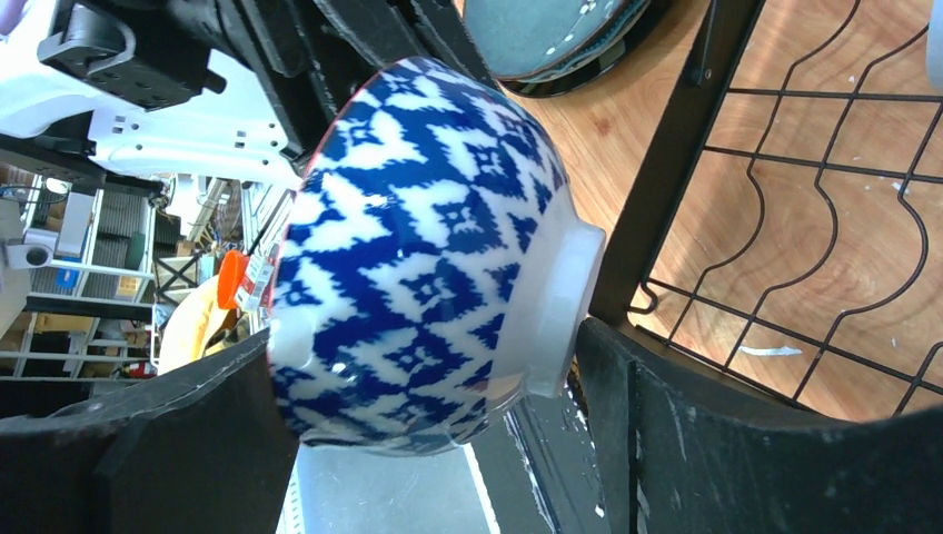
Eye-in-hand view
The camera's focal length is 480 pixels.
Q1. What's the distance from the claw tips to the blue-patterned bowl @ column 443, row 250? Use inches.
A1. 2.3 inches.

